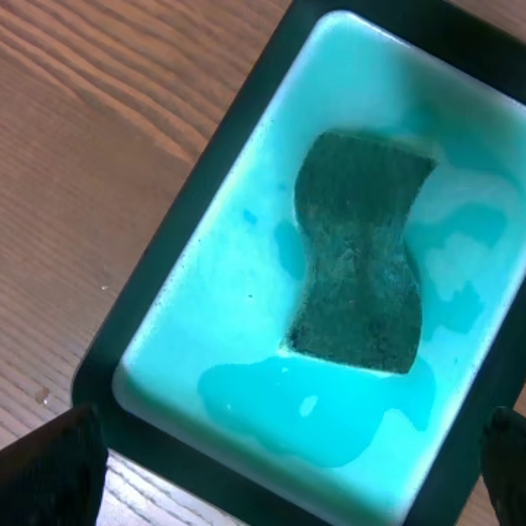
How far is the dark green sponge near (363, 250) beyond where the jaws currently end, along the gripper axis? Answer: approximately 14.0 cm
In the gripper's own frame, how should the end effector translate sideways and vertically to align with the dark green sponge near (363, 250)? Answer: 3.4 cm to the right, 2.4 cm down
